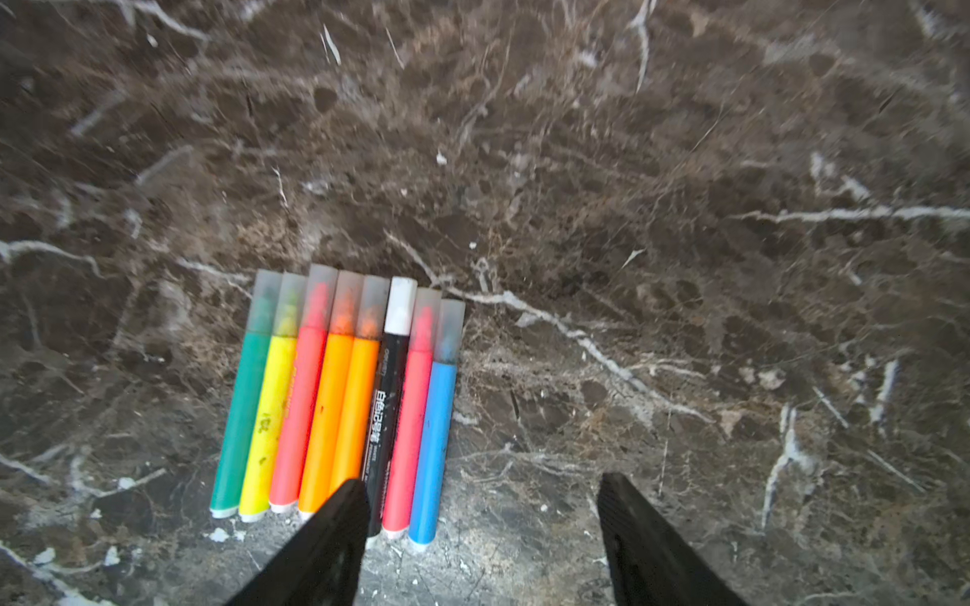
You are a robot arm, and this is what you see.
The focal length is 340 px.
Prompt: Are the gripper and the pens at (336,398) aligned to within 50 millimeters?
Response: nope

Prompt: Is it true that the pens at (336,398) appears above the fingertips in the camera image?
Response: yep

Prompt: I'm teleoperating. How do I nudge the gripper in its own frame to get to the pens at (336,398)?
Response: left: 88 millimeters, down: 49 millimeters and forward: 92 millimeters

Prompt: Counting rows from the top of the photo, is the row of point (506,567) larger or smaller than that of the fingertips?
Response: larger

